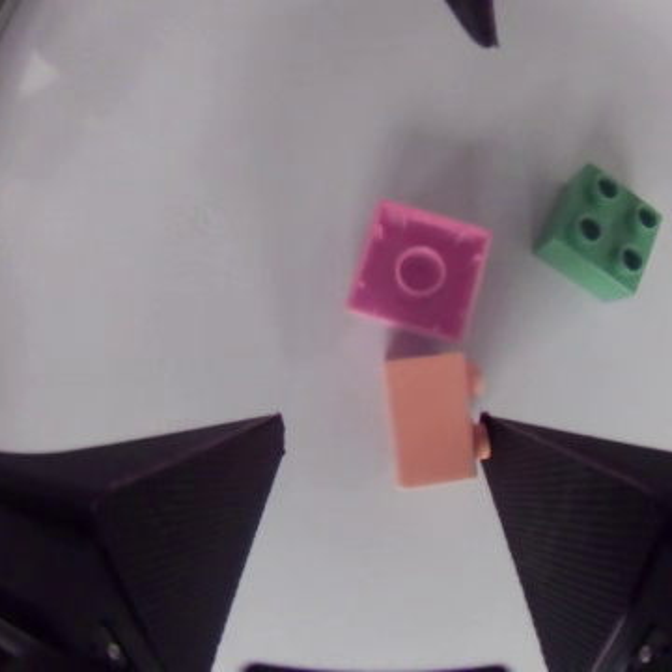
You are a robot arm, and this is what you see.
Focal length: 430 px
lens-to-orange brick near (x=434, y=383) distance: 0.10 m.
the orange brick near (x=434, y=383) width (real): 0.02 m.
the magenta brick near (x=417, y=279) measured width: 0.03 m.
